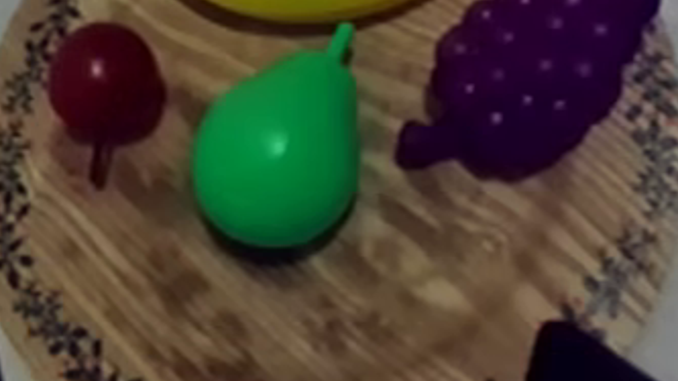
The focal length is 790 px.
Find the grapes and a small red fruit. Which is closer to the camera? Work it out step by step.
Grapes: at (542, 45), depth ≈ 27.8 cm
Small red fruit: at (108, 82), depth ≈ 32.9 cm
Depths: 27.8 < 32.9
Answer: grapes
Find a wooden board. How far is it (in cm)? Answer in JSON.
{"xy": [387, 333], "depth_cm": 31.8}
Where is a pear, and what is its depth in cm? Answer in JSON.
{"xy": [279, 157], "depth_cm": 28.6}
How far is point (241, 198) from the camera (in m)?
0.289
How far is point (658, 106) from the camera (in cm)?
30.4
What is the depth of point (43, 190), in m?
0.364
